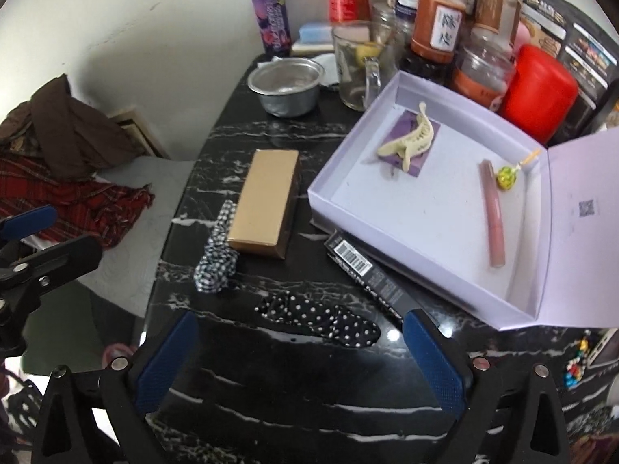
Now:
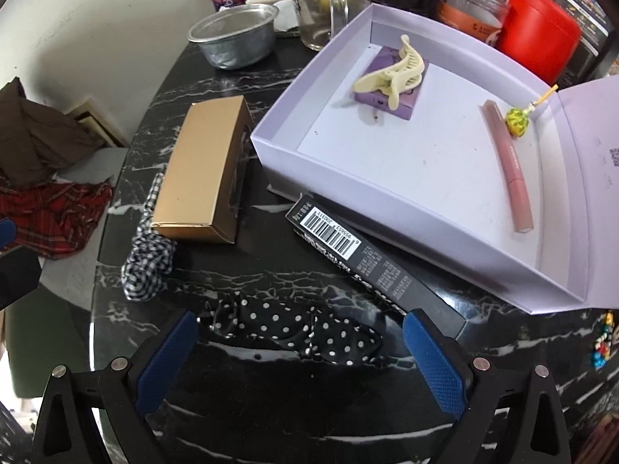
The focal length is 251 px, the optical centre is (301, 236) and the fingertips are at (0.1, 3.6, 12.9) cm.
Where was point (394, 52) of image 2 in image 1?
[413, 116]
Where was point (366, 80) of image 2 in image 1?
[388, 147]
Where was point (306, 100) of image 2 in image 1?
[343, 161]
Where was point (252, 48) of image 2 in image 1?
[302, 103]
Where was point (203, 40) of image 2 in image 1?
[263, 92]
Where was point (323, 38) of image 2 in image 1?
[358, 97]
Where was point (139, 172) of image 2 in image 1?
[204, 194]
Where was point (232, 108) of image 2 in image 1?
[290, 160]
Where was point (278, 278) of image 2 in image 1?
[313, 285]
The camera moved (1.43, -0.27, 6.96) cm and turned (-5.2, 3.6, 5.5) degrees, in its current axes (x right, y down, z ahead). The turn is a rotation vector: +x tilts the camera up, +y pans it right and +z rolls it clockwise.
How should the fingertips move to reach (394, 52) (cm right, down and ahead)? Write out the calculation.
Same point in image 1: (413, 116)
Lens distortion: too large to triangulate
Estimated depth ≈ 18.3 cm
Right of the camera ≈ 9.1 cm
Down from the camera ≈ -17.9 cm
Offset = (right, down, depth) − fingertips = (9.1, -17.9, 18.3) − (0.1, 3.6, 12.9) = (9.0, -21.5, 5.4) cm
If I closed now, would that point be between the fingertips? no
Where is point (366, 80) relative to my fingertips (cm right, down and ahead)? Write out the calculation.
Same point in image 1: (388, 147)
Lens distortion: too large to triangulate
Estimated depth ≈ 15.2 cm
Right of the camera ≈ 4.8 cm
Down from the camera ≈ -11.3 cm
Offset = (right, down, depth) − fingertips = (4.8, -11.3, 15.2) − (0.1, 3.6, 12.9) = (4.7, -14.9, 2.3) cm
If I closed now, would that point be between the fingertips? no
